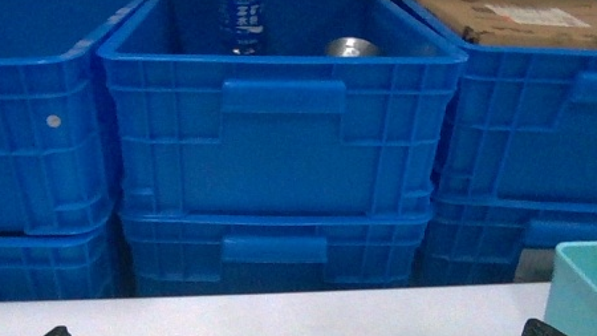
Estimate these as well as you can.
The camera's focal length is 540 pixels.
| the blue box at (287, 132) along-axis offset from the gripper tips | 37.4 cm |
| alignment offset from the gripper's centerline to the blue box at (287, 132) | right by 2.6 cm and down by 11.2 cm |
